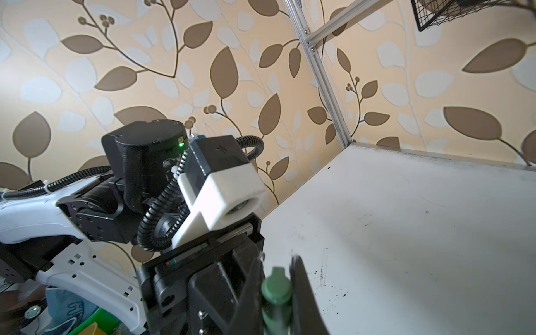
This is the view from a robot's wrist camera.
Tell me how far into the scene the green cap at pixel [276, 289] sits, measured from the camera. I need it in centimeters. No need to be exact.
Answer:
7cm
